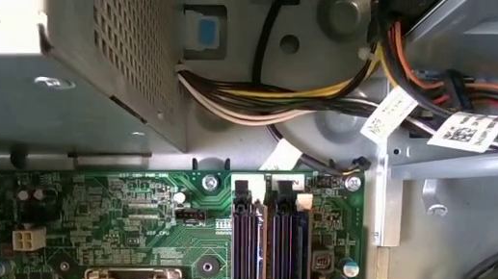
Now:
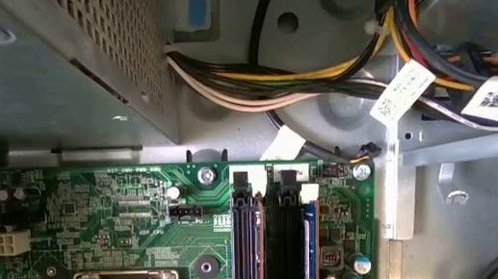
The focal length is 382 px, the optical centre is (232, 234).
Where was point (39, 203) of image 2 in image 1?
[55, 203]
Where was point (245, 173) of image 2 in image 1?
[245, 182]
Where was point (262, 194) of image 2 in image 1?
[261, 202]
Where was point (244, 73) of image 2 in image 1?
[248, 90]
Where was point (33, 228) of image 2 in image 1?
[48, 226]
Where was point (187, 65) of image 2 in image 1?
[196, 83]
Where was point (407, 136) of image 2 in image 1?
[396, 151]
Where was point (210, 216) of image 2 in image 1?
[212, 220]
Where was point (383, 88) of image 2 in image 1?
[374, 107]
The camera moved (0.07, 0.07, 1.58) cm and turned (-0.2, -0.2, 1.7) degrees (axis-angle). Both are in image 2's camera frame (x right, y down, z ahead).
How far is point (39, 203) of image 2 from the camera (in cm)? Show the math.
In image 1: (55, 203)
Lens distortion: small
Corrected for the turn = (55, 203) rotated by (0.2, 0.2, -1.7) degrees = (56, 207)
Shift in x = 56 − 39 = 17 px
Pixels from centre = 56 − 232 = -176 px
Depth = (focal length × move right − pixels from centre × move ahead) ÷ shift = (382 × 0.07 − (-176) × 1.58) ÷ 17 = (26.74 − (-278.08)) ÷ 17 = 304.82 ÷ 17 = 17.9 cm
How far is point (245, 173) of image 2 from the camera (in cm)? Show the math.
In image 1: (245, 182)
Lens distortion: small
Corrected for the turn = (245, 182) rotated by (0.2, 0.2, -1.7) degrees = (245, 180)
Shift in y = 180 − 173 = 7 px, too small to triangulate
Depth by eye ≈ 16.3 cm
